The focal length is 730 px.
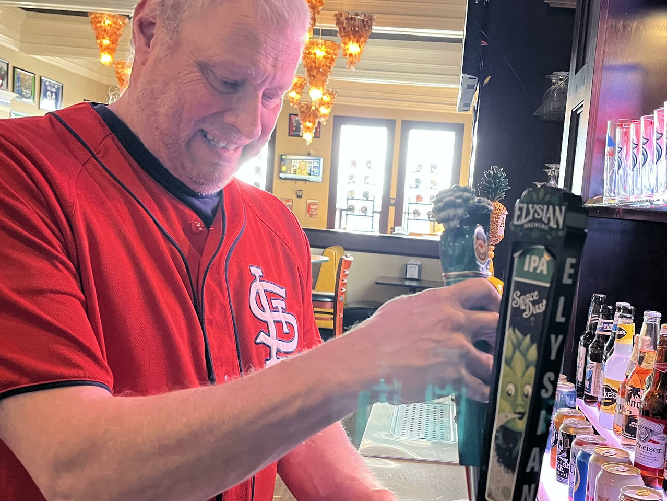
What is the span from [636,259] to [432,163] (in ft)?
34.4

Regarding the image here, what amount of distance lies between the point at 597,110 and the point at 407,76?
7911mm

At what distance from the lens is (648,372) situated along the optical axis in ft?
5.08

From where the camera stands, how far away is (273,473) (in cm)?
131

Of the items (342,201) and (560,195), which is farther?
(342,201)

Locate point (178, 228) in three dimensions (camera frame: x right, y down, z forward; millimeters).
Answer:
(-241, -34, 1177)

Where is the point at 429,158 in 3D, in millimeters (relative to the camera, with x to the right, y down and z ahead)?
(1631, -1551, 12325)

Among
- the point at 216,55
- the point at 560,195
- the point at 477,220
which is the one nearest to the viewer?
the point at 560,195

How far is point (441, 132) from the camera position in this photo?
40.1 feet

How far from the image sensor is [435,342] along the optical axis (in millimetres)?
584

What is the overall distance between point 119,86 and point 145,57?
8868mm

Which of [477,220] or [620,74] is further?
[620,74]

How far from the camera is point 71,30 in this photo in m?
9.71

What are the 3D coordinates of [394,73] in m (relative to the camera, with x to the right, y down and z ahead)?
(0.81, -2.29, 9.58)

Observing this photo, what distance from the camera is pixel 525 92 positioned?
3.15 m

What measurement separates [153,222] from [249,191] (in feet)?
1.18

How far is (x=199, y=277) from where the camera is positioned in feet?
3.82

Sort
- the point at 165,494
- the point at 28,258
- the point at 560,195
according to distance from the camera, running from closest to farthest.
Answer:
1. the point at 560,195
2. the point at 165,494
3. the point at 28,258

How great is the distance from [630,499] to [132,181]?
35.4 inches

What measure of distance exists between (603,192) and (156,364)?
1296 mm

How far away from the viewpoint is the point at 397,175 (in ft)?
40.5

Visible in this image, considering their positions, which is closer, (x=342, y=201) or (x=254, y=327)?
(x=254, y=327)

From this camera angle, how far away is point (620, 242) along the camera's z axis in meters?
2.01
